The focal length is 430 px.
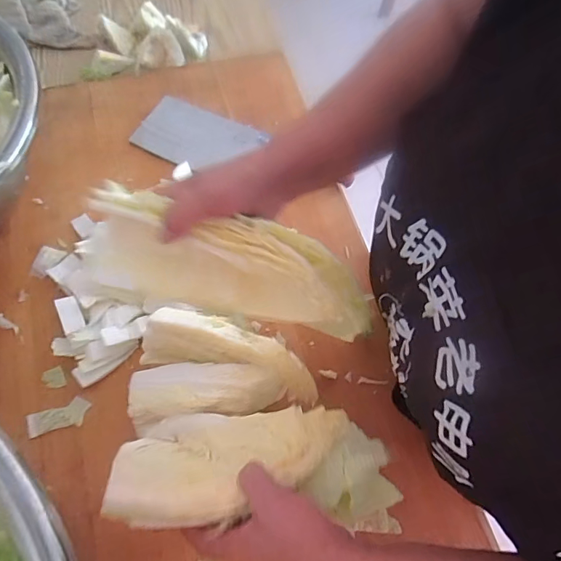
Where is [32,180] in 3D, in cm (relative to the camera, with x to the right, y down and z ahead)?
(-33.8, -13.6, 58.6)

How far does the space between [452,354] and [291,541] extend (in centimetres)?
16.6

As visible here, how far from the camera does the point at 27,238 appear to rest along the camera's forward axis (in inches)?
21.93

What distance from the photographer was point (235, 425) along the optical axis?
369 millimetres

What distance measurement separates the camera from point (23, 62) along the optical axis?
0.469 m

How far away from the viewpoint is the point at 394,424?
490mm

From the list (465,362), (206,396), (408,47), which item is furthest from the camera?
(206,396)

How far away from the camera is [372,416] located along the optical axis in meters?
0.490

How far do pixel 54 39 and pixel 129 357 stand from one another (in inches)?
22.55

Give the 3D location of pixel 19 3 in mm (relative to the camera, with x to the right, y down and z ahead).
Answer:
(-422, -449, 696)

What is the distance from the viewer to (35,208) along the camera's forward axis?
0.574 meters

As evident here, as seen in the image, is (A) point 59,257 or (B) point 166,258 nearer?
(B) point 166,258

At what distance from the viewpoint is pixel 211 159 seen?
0.620 m

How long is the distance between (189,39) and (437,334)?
2.256 ft

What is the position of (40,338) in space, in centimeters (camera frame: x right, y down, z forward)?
(-28.0, 6.7, 50.1)

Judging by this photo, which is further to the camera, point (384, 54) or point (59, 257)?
point (59, 257)

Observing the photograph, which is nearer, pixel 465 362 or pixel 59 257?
pixel 465 362

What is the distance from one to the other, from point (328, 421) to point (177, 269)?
17.7 cm

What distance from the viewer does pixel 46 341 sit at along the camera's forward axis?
50.0 cm

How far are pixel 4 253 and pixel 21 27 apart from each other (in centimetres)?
40.5

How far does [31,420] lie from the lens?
46.3 centimetres

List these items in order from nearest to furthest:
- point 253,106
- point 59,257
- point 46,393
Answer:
1. point 46,393
2. point 59,257
3. point 253,106

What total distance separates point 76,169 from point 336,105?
1.385 feet
